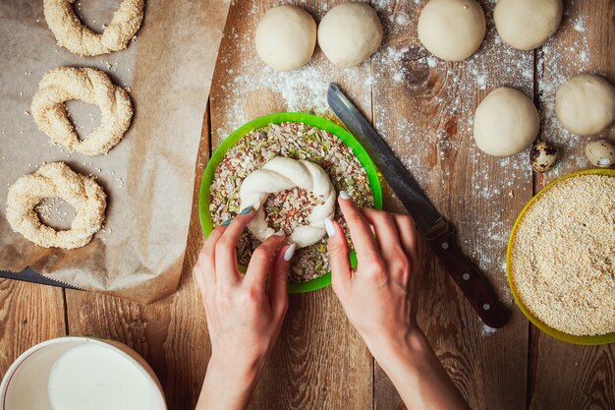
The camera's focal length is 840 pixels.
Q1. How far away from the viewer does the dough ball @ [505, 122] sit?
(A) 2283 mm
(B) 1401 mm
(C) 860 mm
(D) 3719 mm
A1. C

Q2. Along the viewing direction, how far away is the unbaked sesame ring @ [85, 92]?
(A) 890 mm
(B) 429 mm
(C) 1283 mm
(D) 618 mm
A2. A

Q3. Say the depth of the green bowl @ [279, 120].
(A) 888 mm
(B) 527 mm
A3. A

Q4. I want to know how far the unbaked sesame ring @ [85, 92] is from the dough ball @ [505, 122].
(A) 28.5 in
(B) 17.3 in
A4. B

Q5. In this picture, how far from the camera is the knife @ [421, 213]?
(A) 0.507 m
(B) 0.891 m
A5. B

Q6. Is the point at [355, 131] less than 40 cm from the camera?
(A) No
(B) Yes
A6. A

